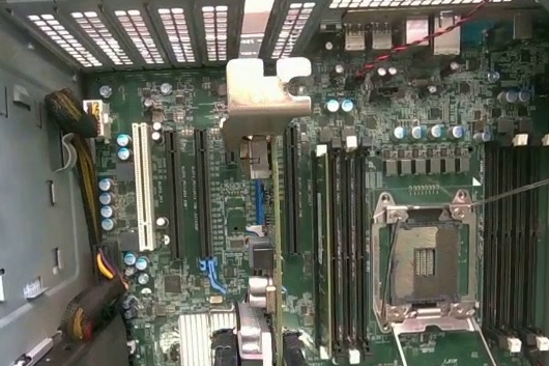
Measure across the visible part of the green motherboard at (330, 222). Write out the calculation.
Real span ≈ 31.1 cm
Edge pixels: (104, 220), (541, 224)
Span in the image = √((541 − 104)² + (224 − 220)²) = 437 px
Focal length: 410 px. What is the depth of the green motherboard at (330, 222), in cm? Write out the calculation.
Distance = focal length × real span / span in the image = 410 × 31.1 / 437 = 29.2 cm
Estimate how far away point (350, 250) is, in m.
0.289
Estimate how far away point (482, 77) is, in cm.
28.3
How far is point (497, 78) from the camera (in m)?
0.282
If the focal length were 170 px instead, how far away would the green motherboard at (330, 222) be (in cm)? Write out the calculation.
Distance = focal length × real span / span in the image = 170 × 31.1 / 437 = 12.1 cm
